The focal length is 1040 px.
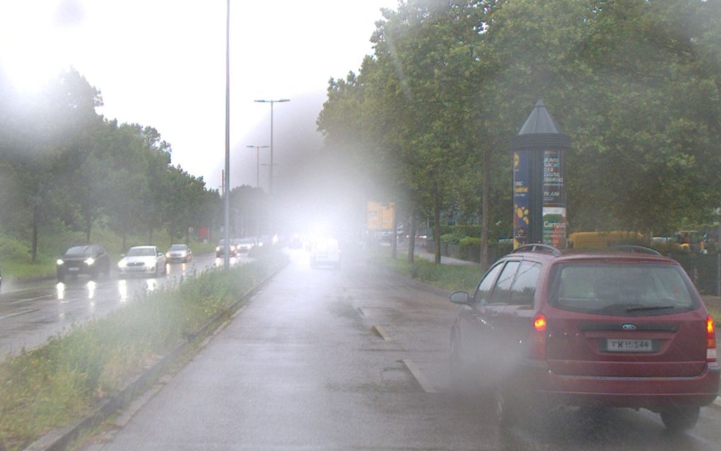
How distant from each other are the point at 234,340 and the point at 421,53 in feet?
71.4

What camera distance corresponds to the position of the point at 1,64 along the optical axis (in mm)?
47251

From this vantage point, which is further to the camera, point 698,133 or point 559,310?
point 698,133

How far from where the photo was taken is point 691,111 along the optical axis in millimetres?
33691

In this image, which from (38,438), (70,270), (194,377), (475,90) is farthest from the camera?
(70,270)

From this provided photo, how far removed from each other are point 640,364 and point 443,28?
28.7 m

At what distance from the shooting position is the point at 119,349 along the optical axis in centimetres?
1036

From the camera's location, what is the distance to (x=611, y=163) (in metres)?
42.1

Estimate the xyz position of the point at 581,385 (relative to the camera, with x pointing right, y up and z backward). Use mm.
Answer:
(1616, -1120, -7683)

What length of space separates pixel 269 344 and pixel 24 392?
7013mm

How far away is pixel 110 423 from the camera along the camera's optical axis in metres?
8.36

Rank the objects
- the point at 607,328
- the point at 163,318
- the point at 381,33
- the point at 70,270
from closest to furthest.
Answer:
the point at 607,328
the point at 163,318
the point at 381,33
the point at 70,270

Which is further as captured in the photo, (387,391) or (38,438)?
(387,391)

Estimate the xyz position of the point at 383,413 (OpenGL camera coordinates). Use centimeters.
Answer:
(21, -164, -946)

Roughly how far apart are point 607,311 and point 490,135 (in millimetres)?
29304

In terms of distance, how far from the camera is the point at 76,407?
8.02 metres

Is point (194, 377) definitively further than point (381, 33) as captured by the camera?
No

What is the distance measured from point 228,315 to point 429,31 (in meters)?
17.9

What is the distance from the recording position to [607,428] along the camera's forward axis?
7.75 metres

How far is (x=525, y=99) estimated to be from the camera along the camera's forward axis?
34602 millimetres

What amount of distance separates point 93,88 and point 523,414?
193 ft

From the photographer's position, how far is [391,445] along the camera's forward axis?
7985 millimetres

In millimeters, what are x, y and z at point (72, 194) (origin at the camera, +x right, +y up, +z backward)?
(-17392, 1799, -61589)
